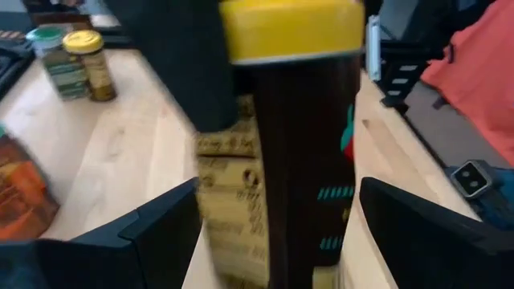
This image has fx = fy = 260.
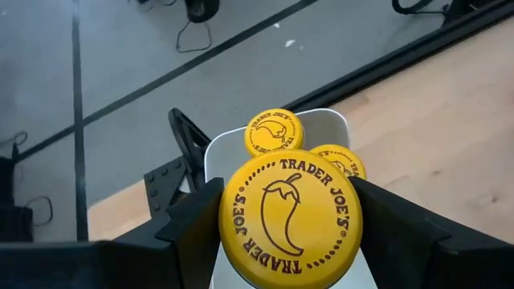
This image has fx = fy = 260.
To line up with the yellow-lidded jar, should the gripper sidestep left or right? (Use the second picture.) right
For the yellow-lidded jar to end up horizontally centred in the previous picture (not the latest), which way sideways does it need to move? right
